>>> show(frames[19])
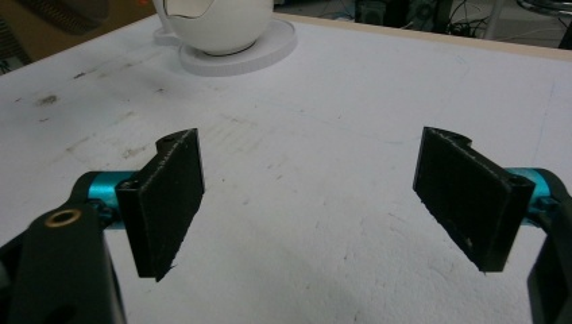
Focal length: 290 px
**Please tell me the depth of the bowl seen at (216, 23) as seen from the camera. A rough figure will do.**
327 millimetres

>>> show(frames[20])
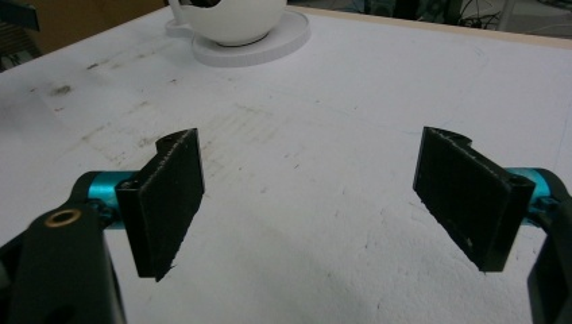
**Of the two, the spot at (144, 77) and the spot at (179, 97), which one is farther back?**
the spot at (144, 77)

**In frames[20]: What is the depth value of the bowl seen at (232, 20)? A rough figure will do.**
332 millimetres

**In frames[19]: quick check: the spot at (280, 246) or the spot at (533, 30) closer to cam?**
the spot at (280, 246)

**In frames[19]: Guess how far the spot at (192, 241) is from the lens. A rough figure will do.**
191 millimetres

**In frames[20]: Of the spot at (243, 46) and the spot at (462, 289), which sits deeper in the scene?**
the spot at (243, 46)

